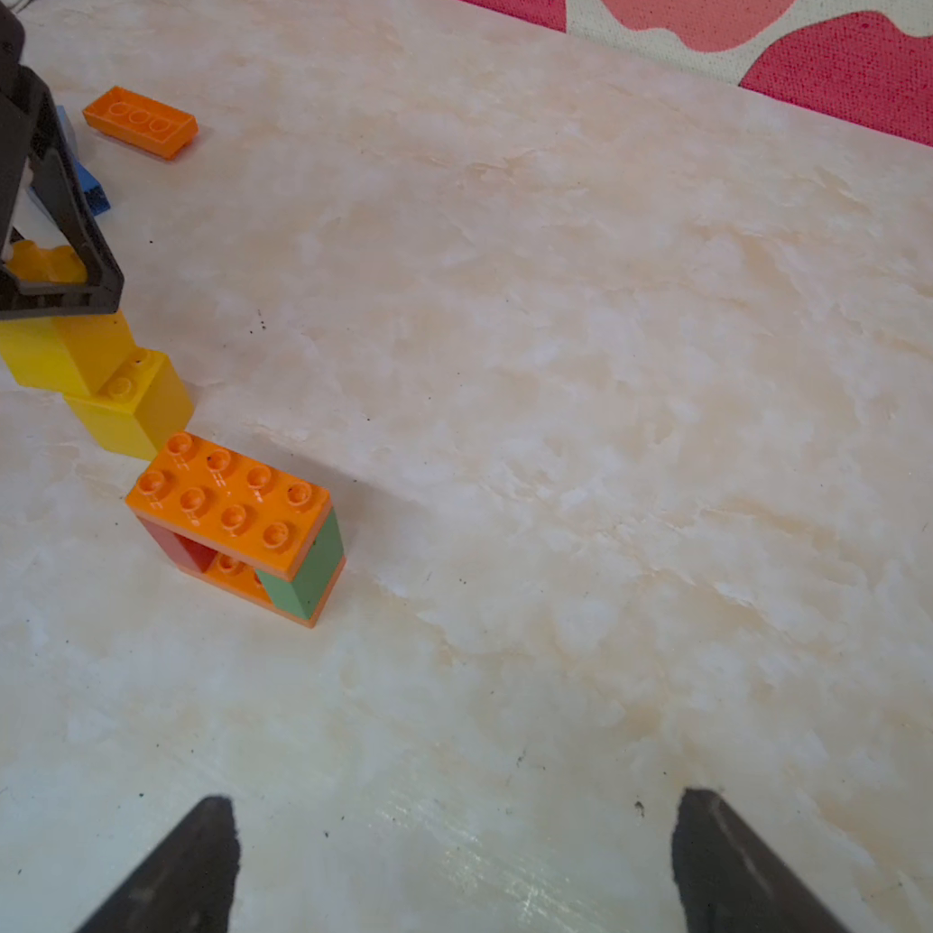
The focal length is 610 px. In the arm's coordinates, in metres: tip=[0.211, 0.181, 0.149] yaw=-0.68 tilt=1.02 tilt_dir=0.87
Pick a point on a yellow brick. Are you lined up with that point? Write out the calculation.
Yellow brick: pixel (143, 408)
Where the gripper would land if lowered vertically: (435, 865)
Offset right in the image: about -0.128 m
Offset up in the image: about 0.151 m
Image right, in the arm's axes = (cos(yaw), sin(yaw)) = (cos(-0.68), sin(-0.68)) = (0.778, -0.629)
Image up, in the arm's axes = (-sin(yaw), cos(yaw)) = (0.629, 0.778)
Move = offset right * image right + offset up * image up = -0.128 * (0.778, -0.629) + 0.151 * (0.629, 0.778) = (-0.005, 0.198) m
Target = tip + move = (0.211, 0.181) + (-0.005, 0.198) = (0.206, 0.379) m
Length of the move = sqrt((-0.005)^2 + 0.198^2) = 0.198 m
Lined up (within 0.02 m)? 0.198 >= 0.02, so no
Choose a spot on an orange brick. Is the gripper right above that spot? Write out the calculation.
Orange brick: pixel (208, 494)
Where the gripper would land if lowered vertically: (435, 865)
Offset right in the image: about -0.083 m
Offset up in the image: about 0.101 m
Image right, in the arm's axes = (cos(yaw), sin(yaw)) = (cos(-0.68), sin(-0.68)) = (0.778, -0.629)
Image up, in the arm's axes = (-sin(yaw), cos(yaw)) = (0.629, 0.778)
Move = offset right * image right + offset up * image up = -0.083 * (0.778, -0.629) + 0.101 * (0.629, 0.778) = (-0.001, 0.131) m
Target = tip + move = (0.211, 0.181) + (-0.001, 0.131) = (0.210, 0.312) m
Length of the move = sqrt((-0.001)^2 + 0.131^2) = 0.131 m
Lined up (within 0.02 m)? 0.131 >= 0.02, so no
